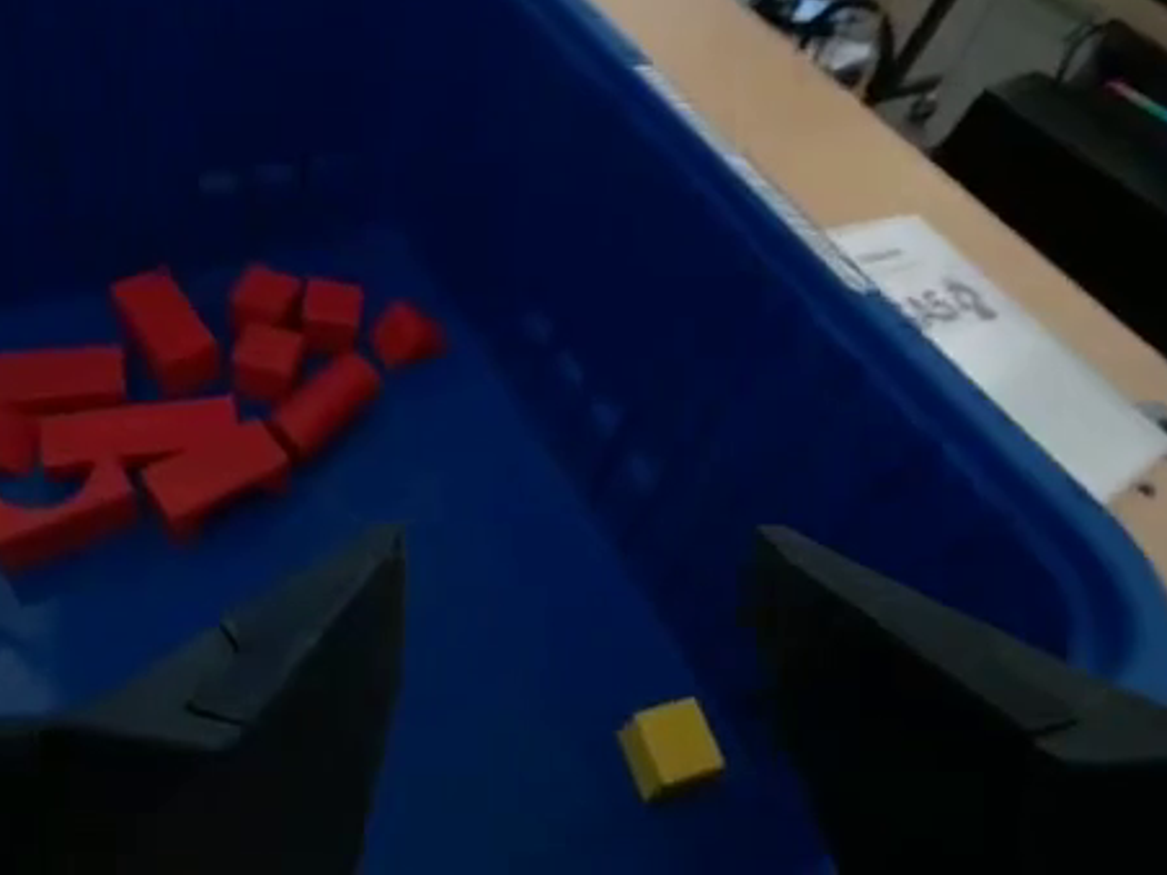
If this photo were rotated 90 degrees clockwise, would the red block at (169,334) be above or below the yellow block at (669,744)?
A) above B) below
Answer:
A
A person faces the camera. To push the red block at (169,334) toward the yellow block at (669,744), which way should they slide it, their left or right?
A) right B) left
Answer:
B
